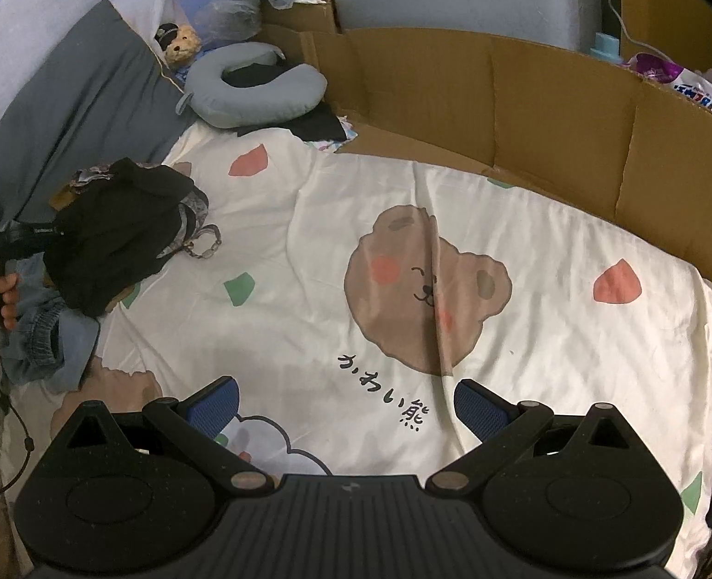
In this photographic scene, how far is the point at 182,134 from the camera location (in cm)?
57.6

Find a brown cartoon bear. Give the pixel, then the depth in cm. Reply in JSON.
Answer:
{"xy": [399, 302], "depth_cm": 37.9}

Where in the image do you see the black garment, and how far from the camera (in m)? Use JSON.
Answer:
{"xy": [116, 246], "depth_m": 0.347}

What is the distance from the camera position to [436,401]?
0.984ft

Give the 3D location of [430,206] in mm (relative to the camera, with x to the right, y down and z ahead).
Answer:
(105, -117, 467)

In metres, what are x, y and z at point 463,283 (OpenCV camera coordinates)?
(0.123, -0.007, 0.379)

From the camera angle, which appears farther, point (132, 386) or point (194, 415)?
point (132, 386)

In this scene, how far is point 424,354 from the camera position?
333mm

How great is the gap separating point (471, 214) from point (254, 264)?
0.969ft

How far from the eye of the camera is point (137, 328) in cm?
37.4

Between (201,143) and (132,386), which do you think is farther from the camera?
(201,143)

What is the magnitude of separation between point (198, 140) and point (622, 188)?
2.410ft

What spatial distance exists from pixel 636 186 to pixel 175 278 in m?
0.639

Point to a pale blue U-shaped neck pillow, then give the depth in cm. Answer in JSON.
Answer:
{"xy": [259, 93], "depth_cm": 51.4}

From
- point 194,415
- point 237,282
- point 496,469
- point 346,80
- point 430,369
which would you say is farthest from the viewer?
point 346,80

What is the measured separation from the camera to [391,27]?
465 mm

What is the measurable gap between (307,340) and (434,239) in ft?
0.668

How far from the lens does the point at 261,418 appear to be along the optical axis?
317 millimetres

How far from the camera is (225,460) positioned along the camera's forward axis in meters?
0.064

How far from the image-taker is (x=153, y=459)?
57 millimetres

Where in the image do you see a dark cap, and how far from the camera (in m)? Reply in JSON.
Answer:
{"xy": [167, 35], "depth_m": 0.547}
